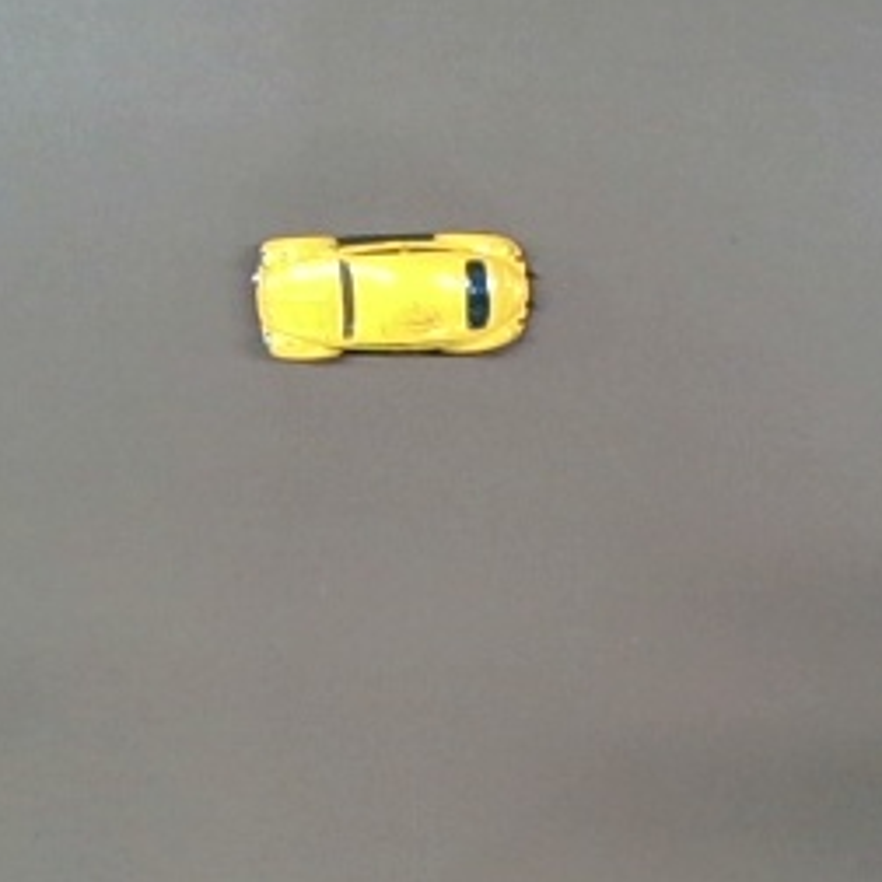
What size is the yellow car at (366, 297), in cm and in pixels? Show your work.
Actual size ~ 10.6 cm
Endpoints: (257, 297), (530, 297)
Size in pixels = 530 - 257 = 273 px
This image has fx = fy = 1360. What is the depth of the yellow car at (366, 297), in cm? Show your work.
Depth = focal length * actual size / size in pixels = 1360 * 10.6 / 273 = 52.8 cm
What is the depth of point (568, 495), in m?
0.569
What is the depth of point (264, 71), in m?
0.534
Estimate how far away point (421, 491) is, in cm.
56.8
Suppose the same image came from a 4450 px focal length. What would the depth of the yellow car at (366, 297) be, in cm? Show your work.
Depth = focal length * actual size / size in pixels = 4450 * 10.6 / 273 = 172.8 cm
